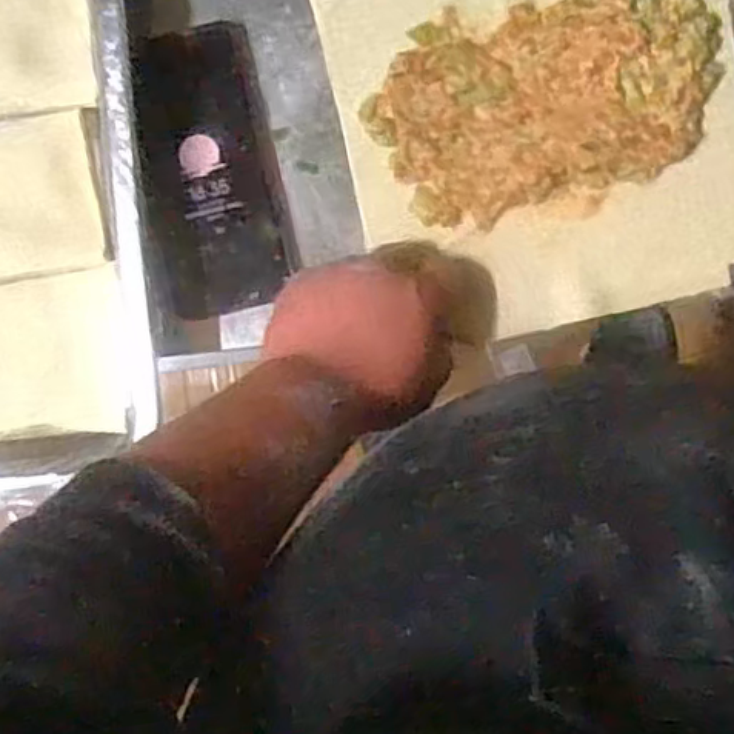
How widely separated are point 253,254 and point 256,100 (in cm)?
9.0

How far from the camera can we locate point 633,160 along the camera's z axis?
0.558 meters

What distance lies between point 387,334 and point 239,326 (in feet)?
0.374

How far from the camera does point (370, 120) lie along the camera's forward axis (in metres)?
0.557

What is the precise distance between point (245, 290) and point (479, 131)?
16.4 centimetres

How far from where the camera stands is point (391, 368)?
0.485m

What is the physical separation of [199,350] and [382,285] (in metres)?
0.125

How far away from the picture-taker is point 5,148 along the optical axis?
55.1 centimetres

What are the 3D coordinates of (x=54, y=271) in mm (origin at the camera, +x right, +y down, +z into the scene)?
(-187, -57, 553)

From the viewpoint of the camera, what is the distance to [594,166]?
1.826 ft

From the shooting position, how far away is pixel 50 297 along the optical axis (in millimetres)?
550

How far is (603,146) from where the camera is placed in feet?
1.820

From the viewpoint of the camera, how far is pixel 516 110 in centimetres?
55.5

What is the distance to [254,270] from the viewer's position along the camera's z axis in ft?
1.858

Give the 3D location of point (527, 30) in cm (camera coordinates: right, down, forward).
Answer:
(9.0, -19.2, 55.8)

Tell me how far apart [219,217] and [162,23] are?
114 mm

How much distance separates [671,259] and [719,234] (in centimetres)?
3.0

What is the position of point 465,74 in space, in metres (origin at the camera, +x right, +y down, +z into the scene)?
(0.055, -0.168, 0.557)
